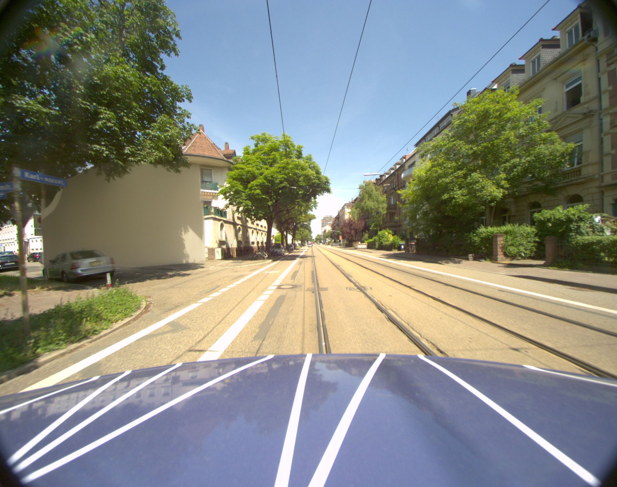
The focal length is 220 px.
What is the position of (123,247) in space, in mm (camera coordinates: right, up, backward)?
(-23592, -175, -27435)

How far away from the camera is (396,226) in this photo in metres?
42.9

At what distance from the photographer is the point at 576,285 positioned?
23.0 ft

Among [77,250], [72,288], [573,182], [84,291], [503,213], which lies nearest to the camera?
[84,291]

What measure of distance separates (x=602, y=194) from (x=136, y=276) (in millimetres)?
27749

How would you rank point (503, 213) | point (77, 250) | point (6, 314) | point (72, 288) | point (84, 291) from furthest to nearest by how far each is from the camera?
point (77, 250) → point (503, 213) → point (72, 288) → point (84, 291) → point (6, 314)

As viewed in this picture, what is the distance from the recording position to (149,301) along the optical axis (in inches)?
282

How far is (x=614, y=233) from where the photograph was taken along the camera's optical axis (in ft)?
30.6

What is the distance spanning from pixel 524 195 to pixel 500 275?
13.2 m

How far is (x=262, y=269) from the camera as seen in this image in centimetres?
1465

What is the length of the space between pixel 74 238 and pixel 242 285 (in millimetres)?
42594

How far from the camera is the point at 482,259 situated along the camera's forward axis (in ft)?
44.5

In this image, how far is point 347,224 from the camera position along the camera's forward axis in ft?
197

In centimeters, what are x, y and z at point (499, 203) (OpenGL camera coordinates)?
(1505, 333, -1720)

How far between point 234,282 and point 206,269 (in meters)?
6.89

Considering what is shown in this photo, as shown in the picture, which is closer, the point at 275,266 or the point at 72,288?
the point at 72,288

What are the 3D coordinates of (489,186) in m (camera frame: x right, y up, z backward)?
(10.29, 3.43, -12.42)

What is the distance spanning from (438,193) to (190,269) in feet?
60.5

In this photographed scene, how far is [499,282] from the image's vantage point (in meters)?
7.68

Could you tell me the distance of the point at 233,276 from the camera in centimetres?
1186

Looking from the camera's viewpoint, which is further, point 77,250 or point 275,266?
point 77,250

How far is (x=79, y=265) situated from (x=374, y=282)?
13667 millimetres

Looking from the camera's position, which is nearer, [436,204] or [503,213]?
[436,204]
